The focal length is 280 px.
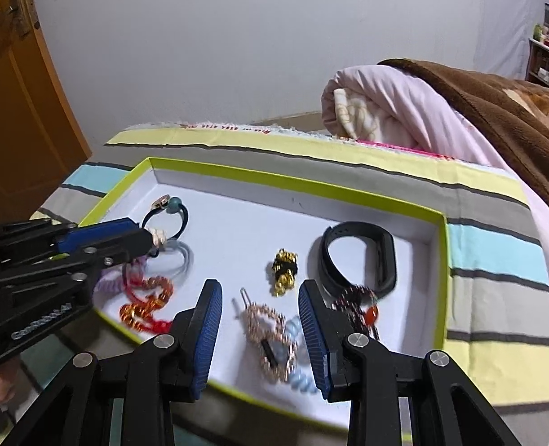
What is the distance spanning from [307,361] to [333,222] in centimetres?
11.3

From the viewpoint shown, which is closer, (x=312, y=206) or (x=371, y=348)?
(x=371, y=348)

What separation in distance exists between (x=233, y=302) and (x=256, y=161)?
160 mm

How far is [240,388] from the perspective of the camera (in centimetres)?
14.1

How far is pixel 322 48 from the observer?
3.392ft

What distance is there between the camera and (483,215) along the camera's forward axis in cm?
20.7

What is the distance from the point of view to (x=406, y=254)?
194mm

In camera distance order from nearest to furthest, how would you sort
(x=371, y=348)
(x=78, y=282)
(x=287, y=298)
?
(x=371, y=348)
(x=78, y=282)
(x=287, y=298)

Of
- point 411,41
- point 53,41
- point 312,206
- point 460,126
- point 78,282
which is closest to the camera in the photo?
point 78,282

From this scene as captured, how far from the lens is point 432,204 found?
0.742ft

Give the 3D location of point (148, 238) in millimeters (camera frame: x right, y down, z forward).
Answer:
(-83, 11, 169)

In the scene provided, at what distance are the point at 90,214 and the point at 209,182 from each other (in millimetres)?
118

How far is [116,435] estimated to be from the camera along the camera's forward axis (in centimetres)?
11.7

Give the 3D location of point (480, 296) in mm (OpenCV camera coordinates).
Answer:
(154, 55, 158)

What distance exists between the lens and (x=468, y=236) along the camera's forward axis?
7.68 inches

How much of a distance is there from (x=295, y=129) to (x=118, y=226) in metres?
1.239

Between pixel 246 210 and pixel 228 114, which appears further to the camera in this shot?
pixel 228 114

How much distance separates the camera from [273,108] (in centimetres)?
122.1

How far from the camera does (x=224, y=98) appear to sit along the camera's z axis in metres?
1.139

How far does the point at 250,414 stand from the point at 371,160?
25.4 centimetres

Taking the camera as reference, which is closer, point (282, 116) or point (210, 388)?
point (210, 388)

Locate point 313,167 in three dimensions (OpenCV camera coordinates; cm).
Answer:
(3.9, -5.5, 27.2)

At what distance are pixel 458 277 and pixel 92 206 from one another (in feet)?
1.211
